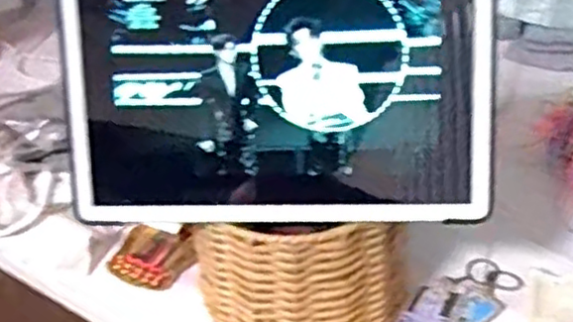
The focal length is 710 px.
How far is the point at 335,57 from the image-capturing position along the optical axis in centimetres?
38.7

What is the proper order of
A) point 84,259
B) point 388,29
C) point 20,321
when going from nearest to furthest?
point 388,29, point 84,259, point 20,321

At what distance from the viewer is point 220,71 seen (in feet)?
1.295

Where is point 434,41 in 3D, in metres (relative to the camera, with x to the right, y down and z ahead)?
(0.080, -0.065, 0.381)

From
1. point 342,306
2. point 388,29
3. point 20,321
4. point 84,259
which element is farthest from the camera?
point 20,321

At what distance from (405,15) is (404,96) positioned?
0.044m

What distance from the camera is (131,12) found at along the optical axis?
1.291 ft

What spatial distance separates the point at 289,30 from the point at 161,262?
23.8 centimetres

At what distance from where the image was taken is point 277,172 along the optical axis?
40.3 centimetres

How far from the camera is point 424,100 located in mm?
390

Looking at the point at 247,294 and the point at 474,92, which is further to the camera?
the point at 247,294

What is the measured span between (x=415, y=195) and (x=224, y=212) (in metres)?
0.108

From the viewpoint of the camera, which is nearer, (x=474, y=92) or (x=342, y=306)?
(x=474, y=92)

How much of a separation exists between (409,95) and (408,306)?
0.172m

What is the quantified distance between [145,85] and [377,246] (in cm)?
16.6

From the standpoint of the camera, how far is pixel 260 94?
1.299 feet

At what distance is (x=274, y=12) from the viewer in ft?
1.270

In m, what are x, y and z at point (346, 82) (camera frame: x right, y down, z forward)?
(0.033, -0.043, 0.389)

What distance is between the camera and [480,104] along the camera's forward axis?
38.5 centimetres

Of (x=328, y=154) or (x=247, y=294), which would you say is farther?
(x=247, y=294)

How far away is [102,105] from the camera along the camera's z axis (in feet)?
1.341

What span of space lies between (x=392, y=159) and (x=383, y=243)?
61mm

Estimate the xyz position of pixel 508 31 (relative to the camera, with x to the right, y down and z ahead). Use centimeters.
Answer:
(24.6, -14.4, 78.5)
